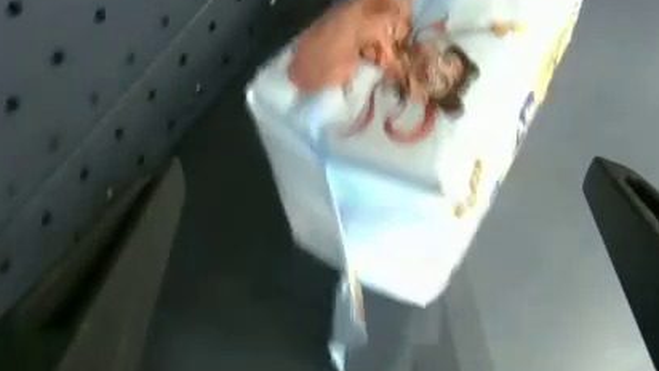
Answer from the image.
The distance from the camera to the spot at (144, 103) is twenty-six centimetres.
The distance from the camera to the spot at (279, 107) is sixteen centimetres.
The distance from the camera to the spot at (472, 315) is twenty-two centimetres.
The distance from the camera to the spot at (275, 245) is twenty-five centimetres.
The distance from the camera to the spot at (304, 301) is twenty-four centimetres.
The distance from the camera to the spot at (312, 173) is sixteen centimetres.
